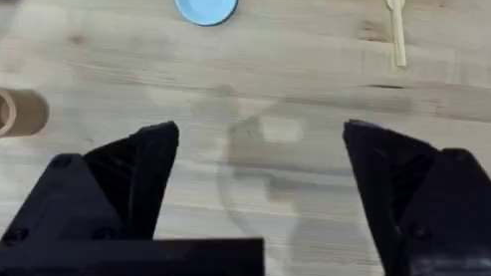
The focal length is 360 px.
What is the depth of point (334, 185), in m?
0.471
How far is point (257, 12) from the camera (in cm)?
47.6
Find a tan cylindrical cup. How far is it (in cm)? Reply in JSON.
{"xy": [7, 112], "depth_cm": 44.3}
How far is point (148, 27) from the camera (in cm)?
47.1
